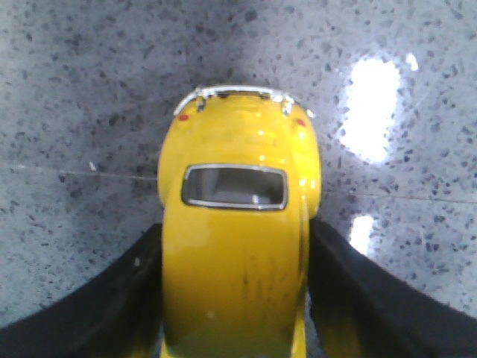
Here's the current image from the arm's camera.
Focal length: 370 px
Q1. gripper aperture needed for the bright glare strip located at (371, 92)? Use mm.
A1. 13 mm.

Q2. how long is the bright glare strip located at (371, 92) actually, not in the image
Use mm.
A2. 30 mm.

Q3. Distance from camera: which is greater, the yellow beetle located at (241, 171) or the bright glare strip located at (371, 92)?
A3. The bright glare strip.

